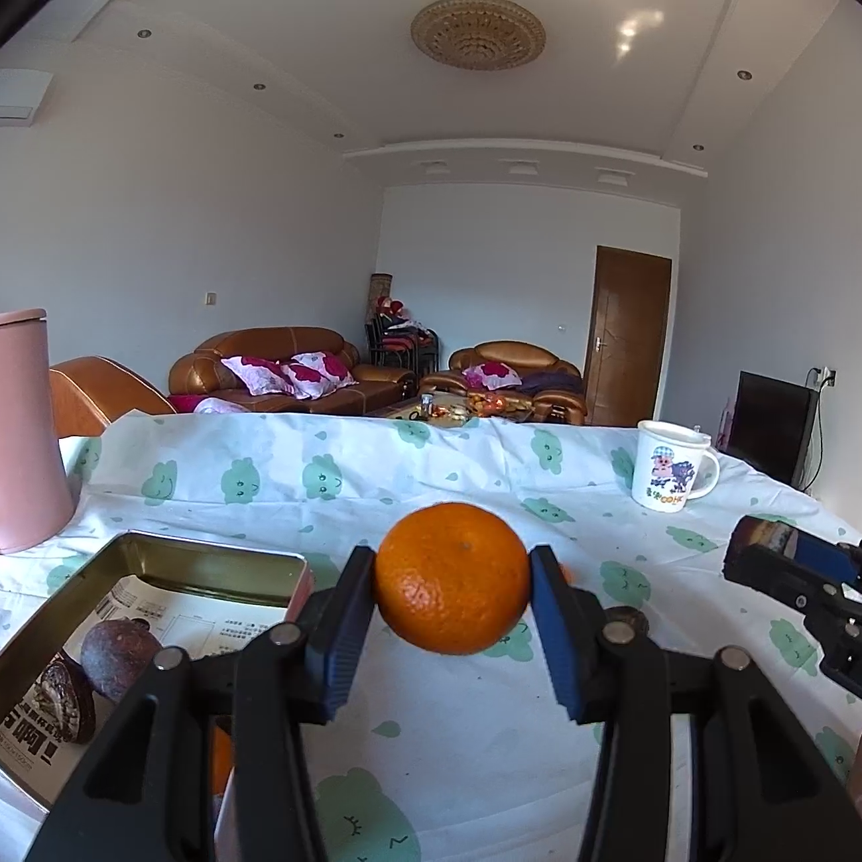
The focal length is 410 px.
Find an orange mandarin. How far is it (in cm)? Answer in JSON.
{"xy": [452, 576], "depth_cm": 10.0}
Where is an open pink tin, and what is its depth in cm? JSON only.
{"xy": [132, 550], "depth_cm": 21.5}
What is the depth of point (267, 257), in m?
2.880
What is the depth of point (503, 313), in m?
4.361
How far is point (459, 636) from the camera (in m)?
0.097
